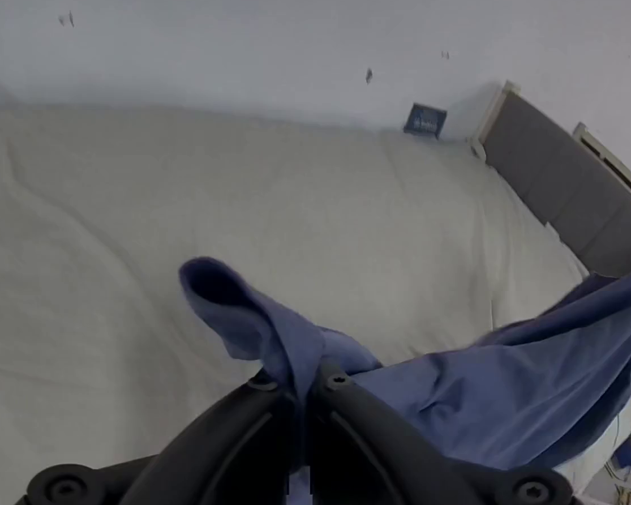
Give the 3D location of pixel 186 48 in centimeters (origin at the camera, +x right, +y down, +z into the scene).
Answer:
(-37.2, -58.8, 75.8)

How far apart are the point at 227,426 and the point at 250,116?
3.437ft

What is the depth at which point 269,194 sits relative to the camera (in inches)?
26.23

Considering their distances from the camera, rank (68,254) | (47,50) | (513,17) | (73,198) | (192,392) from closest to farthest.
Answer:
(192,392) < (68,254) < (73,198) < (47,50) < (513,17)

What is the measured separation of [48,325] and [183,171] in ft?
1.37

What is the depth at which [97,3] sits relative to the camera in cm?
56.6

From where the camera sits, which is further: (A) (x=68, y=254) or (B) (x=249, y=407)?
(A) (x=68, y=254)

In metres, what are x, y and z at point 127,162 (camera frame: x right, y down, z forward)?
(-0.410, -0.191, 0.606)

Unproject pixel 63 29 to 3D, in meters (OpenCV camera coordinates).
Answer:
(-0.727, -0.627, 0.579)

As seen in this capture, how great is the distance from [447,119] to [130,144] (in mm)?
1158

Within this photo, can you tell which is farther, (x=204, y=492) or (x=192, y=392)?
(x=192, y=392)

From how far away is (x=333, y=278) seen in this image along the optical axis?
0.56m

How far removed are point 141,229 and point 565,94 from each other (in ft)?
6.21

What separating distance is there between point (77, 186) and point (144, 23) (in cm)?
53.6

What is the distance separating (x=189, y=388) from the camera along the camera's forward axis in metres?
0.37

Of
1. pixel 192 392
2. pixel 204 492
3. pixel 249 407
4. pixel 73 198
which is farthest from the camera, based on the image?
pixel 73 198

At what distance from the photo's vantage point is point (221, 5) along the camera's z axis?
0.69 metres

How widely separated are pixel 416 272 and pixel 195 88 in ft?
2.70

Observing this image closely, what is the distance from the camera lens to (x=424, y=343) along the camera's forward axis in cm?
52.4

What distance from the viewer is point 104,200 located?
0.52m

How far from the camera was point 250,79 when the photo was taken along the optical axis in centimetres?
88.7

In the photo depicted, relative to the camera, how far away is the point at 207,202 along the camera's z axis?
0.60m

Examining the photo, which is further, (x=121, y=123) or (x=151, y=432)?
(x=121, y=123)
